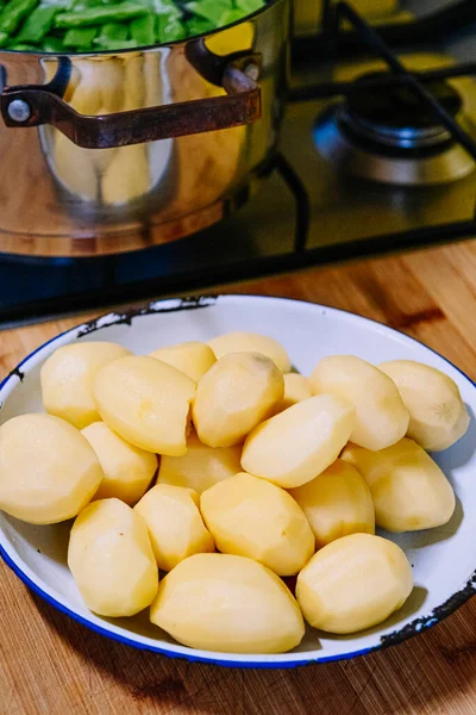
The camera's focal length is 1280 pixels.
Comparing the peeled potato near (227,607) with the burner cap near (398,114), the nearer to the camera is the peeled potato.
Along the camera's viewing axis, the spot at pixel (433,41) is 108.0 cm out.
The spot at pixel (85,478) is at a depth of 57.6 cm.
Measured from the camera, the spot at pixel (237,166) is 76.1 cm away.
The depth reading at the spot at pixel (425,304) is 78.5 cm.
